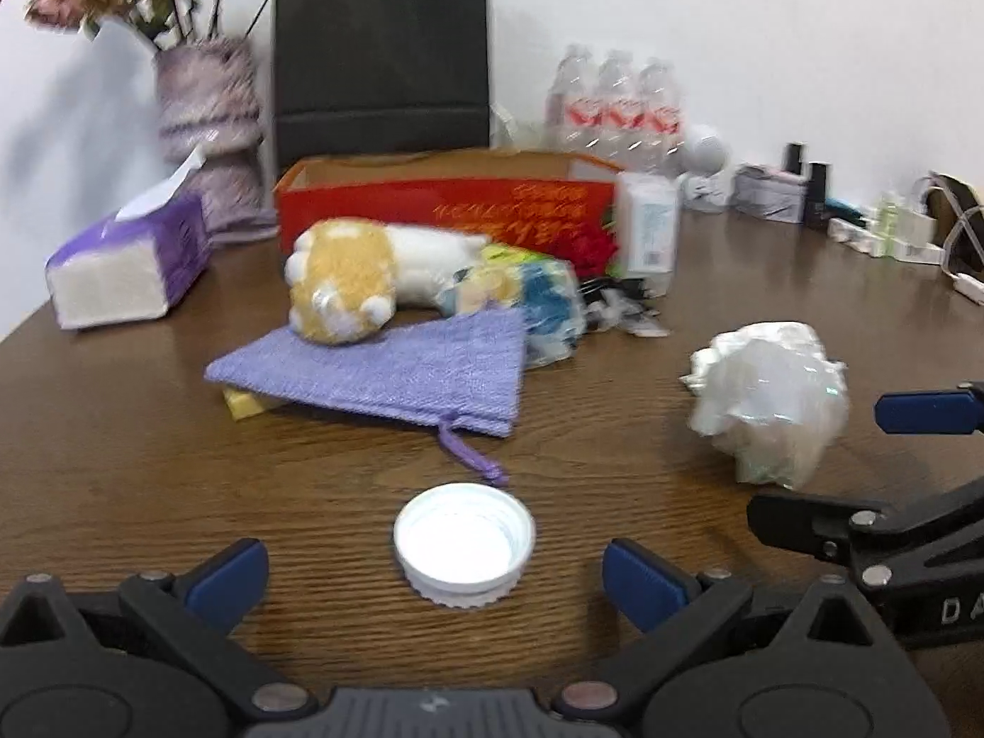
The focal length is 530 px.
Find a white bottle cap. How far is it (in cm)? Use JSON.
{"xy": [466, 539], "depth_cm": 15.4}
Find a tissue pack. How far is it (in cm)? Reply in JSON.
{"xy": [127, 268], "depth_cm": 31.6}
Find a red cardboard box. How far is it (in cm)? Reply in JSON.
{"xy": [520, 197], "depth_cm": 38.0}
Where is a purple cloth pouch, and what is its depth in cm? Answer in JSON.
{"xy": [449, 373], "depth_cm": 23.4}
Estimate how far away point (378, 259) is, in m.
0.282
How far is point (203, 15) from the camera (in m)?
0.510
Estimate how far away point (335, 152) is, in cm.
54.9
